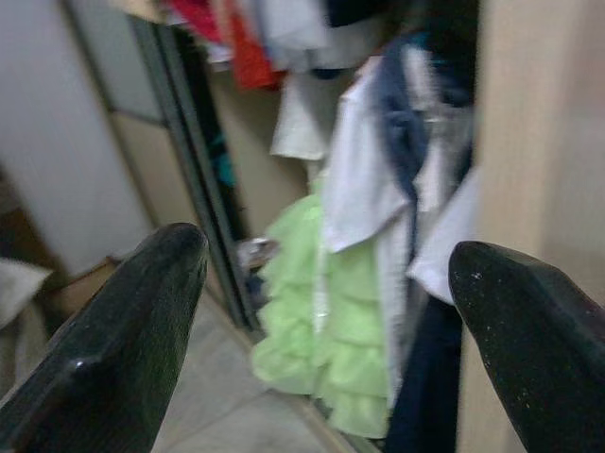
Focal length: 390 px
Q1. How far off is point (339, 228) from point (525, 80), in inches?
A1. 12.1 inches

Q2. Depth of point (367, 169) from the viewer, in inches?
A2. 17.4 inches

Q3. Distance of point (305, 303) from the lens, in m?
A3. 0.639 metres

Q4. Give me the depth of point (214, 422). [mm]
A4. 997 millimetres

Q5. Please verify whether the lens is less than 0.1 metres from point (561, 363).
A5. yes

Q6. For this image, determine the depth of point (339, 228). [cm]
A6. 49.1 centimetres

